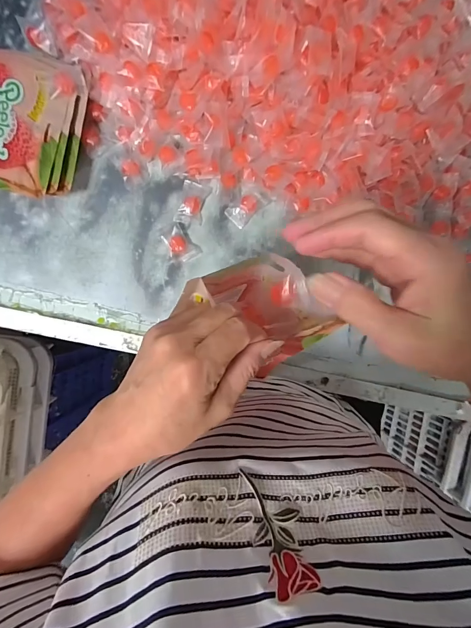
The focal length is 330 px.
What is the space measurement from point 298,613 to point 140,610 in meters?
0.082

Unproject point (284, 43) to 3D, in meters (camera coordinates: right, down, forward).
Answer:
(0.054, -0.296, 0.361)

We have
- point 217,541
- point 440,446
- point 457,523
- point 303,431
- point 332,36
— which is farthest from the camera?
point 440,446

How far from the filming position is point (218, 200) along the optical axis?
0.440 metres

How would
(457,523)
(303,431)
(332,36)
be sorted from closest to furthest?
(457,523) → (303,431) → (332,36)

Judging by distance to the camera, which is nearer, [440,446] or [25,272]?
[25,272]

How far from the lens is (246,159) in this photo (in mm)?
423

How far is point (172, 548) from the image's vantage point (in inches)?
7.48

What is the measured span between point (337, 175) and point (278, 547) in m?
0.395

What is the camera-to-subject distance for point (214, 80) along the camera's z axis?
0.380m

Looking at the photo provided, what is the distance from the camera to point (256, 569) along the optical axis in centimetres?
19.0

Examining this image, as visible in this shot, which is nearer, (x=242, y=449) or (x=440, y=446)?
(x=242, y=449)

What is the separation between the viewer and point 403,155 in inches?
16.24

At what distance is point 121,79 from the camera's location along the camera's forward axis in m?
0.381

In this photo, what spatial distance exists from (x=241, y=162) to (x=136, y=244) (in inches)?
6.80

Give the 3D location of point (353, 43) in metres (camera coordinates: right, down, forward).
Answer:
(0.135, -0.309, 0.376)

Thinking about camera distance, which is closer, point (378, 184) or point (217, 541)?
point (217, 541)

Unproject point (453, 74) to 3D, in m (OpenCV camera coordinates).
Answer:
(0.258, -0.284, 0.391)

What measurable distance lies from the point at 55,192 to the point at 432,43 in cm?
48.2

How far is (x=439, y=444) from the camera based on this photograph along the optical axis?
0.792m

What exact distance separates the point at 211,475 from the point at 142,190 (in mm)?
359

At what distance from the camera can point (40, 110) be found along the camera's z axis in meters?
0.386

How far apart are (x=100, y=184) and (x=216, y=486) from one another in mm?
389
